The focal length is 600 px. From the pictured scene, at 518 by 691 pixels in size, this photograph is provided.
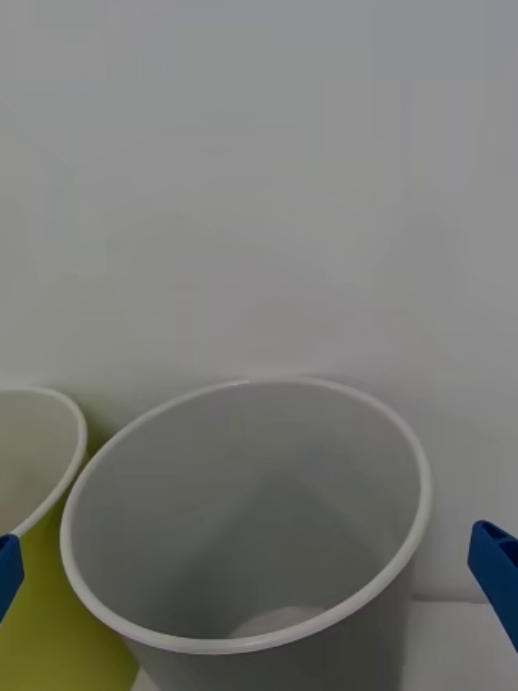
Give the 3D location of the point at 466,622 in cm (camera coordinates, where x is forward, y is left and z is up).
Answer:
(48.0, -16.9, -22.6)

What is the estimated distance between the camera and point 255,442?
1.429 ft

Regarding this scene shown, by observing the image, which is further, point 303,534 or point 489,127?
point 303,534

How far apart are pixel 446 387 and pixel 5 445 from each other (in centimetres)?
34.8

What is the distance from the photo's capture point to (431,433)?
0.42m

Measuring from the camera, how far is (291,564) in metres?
0.49

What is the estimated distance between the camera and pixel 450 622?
0.48 metres

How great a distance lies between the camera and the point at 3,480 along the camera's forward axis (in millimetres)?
495

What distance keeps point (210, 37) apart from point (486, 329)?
23.3 centimetres

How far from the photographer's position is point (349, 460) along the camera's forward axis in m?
0.41

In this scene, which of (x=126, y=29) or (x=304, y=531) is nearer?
(x=126, y=29)

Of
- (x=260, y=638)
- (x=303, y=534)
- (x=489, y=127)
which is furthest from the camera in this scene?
(x=303, y=534)

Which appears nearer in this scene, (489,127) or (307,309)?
(489,127)

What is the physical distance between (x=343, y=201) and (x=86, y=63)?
0.548 ft

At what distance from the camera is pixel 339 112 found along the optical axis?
33.1cm

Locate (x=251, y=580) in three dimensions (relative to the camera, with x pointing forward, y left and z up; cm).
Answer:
(49.2, 0.6, -19.6)

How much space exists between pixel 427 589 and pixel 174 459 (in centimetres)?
25.9

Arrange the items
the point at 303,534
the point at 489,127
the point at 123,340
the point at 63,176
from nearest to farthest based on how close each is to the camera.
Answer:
1. the point at 489,127
2. the point at 63,176
3. the point at 123,340
4. the point at 303,534

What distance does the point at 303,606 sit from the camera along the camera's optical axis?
507 mm

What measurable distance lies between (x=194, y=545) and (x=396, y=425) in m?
0.19

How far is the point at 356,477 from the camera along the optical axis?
1.340ft

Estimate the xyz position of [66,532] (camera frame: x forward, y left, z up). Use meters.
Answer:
(0.322, 0.106, -0.103)

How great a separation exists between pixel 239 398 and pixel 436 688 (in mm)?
266
